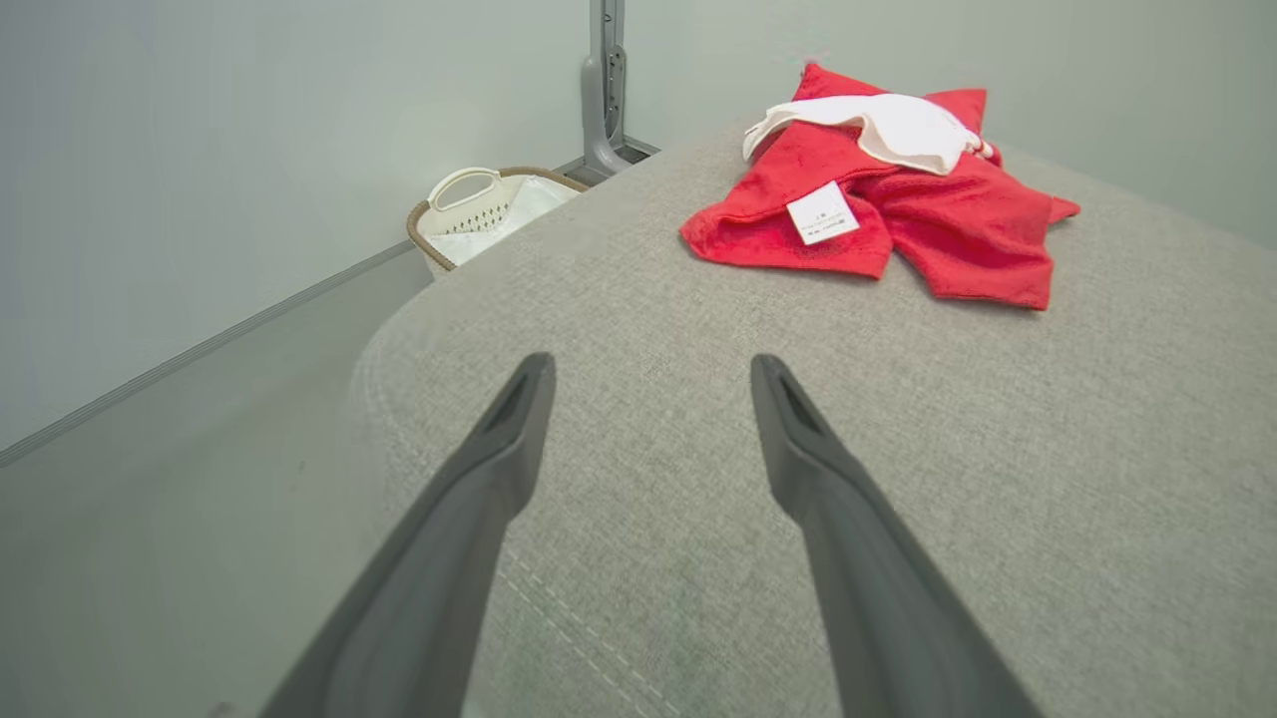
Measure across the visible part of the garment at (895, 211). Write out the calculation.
True span ≈ 15.3 cm
Opposite edges: (735, 187), (1045, 235)
Span in the image = √((1045 - 735)² + (235 - 187)²) = 314 px
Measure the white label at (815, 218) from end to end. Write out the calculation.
True span ≈ 2.6 cm
Opposite edges: (798, 228), (846, 203)
Span in the image = √((846 - 798)² + (228 - 203)²) = 54 px
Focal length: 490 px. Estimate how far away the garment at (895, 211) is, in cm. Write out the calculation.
Depth = focal length × true span / span in the image = 490 × 15.3 / 314 = 23.9 cm
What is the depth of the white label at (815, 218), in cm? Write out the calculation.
Depth = focal length × true span / span in the image = 490 × 2.6 / 54 = 23.6 cm
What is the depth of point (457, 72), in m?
0.591
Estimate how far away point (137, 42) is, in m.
0.375
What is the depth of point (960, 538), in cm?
16.3
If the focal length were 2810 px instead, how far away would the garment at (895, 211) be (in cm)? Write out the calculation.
Depth = focal length × true span / span in the image = 2810 × 15.3 / 314 = 136.9 cm
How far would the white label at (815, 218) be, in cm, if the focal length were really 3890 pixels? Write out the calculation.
Depth = focal length × true span / span in the image = 3890 × 2.6 / 54 = 187.3 cm
